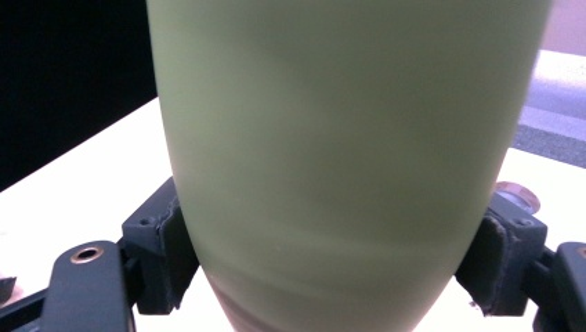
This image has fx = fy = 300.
Q: Estimate depth: the green bottle at (346, 158). Answer in m.
A: 0.045 meters.
Q: Camera-to-spot at (264, 277) range in m?
A: 0.061 meters.
Q: What is the distance between the camera and the spot at (118, 195) in m?
A: 0.385 meters.
